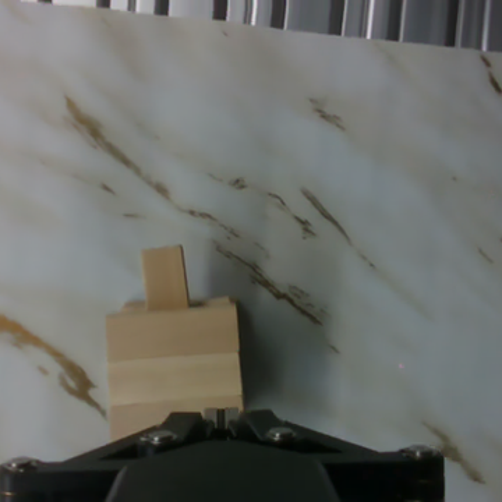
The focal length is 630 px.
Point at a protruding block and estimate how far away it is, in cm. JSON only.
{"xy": [165, 276], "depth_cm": 36.8}
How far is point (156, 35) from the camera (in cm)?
42.5
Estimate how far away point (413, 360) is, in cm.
42.3
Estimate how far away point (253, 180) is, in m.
0.425
